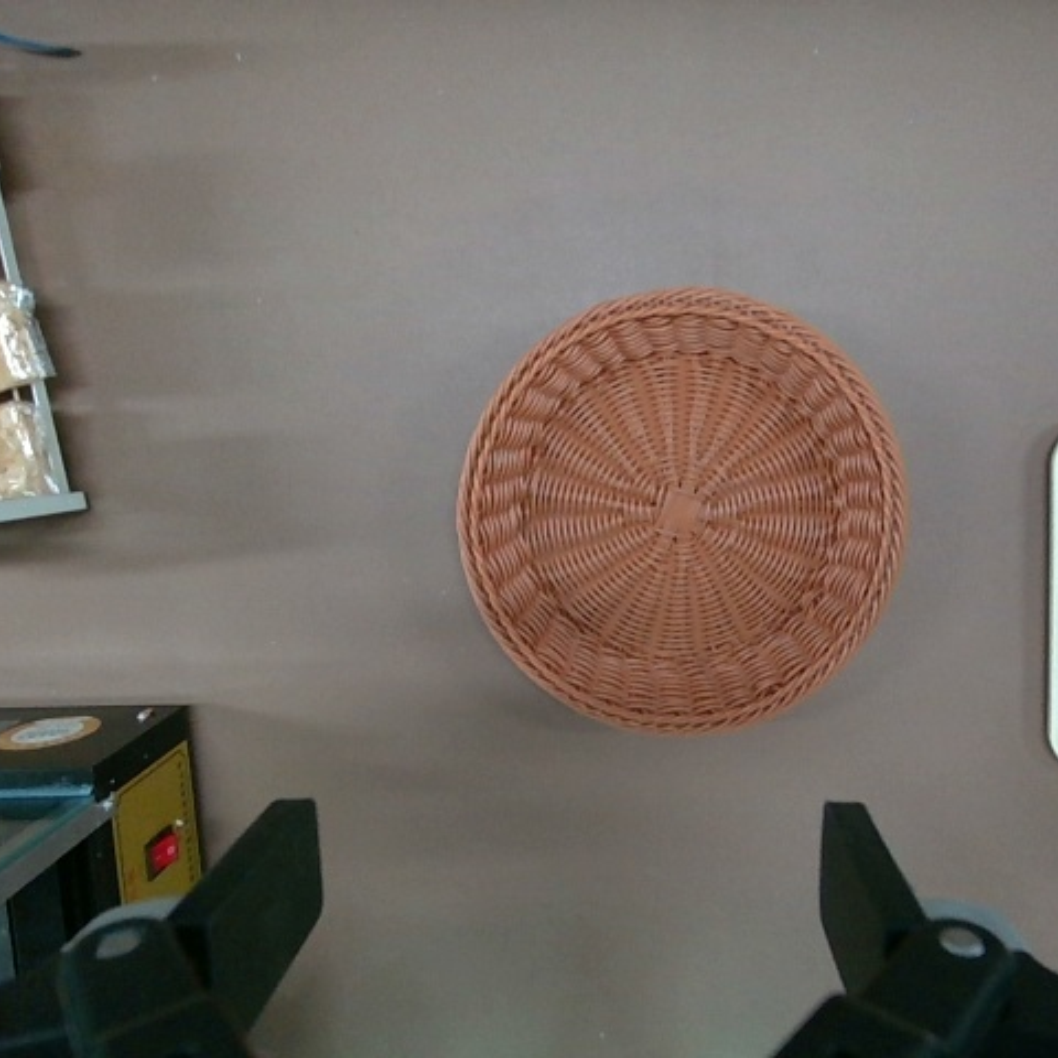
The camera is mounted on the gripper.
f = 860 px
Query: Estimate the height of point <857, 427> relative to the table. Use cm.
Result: about 4.9 cm
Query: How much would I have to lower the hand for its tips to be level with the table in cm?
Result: about 45.7 cm
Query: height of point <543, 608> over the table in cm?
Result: about 2.2 cm
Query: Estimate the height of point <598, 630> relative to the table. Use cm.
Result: about 1.6 cm
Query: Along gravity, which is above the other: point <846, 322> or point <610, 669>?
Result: point <610, 669>
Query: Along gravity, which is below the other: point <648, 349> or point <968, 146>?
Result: point <968, 146>
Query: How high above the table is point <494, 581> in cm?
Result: about 4.7 cm
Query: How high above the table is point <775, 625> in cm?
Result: about 1.8 cm
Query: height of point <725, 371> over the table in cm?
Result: about 1.7 cm
